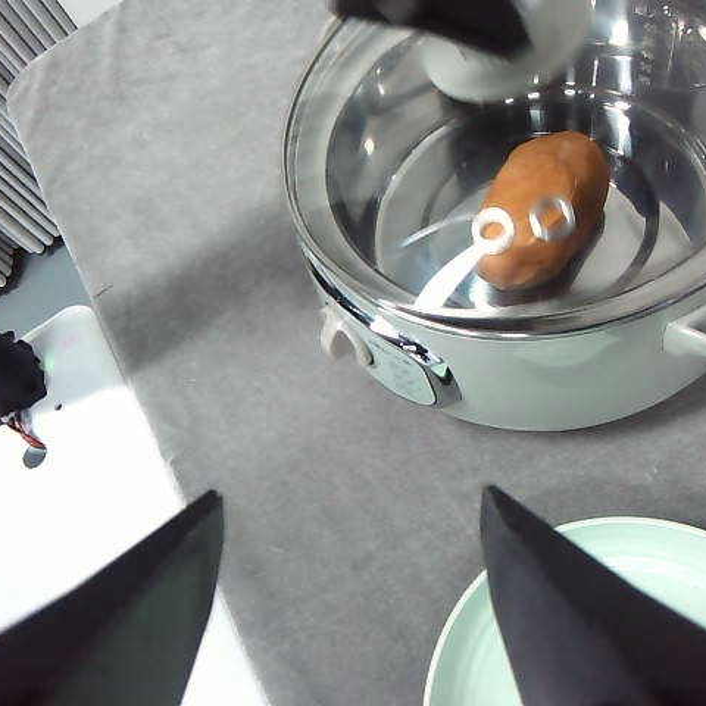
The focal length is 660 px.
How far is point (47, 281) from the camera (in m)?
1.630
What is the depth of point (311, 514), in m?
0.406
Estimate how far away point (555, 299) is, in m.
0.371
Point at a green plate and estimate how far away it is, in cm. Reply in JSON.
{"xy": [697, 572], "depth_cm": 32.6}
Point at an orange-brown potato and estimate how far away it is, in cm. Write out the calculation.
Position in the image: (564, 165)
Edges: (502, 289), (580, 133)
Size in pixels = √((580 - 502)² + (289 - 133)²) = 174 px
Physical size ≈ 9.0 cm
Depth = focal length · physical size / size in pixels = 660 · 9.0 / 174 = 34.1 cm
